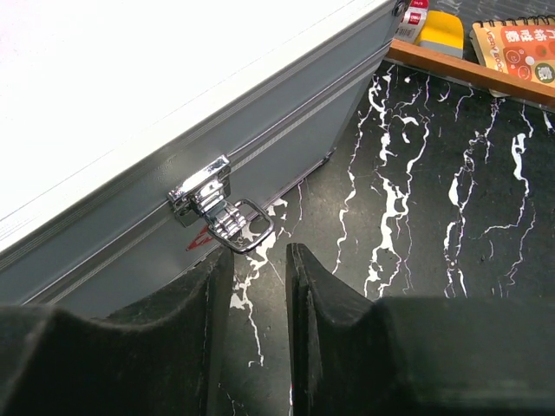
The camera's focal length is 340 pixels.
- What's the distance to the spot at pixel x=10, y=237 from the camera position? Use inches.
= 3.8
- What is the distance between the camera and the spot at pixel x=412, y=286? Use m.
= 0.264
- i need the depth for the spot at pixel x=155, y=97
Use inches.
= 4.7
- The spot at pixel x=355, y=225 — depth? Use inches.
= 10.9
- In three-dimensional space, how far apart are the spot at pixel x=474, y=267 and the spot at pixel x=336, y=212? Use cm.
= 12.1
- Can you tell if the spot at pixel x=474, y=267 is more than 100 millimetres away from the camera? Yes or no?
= Yes
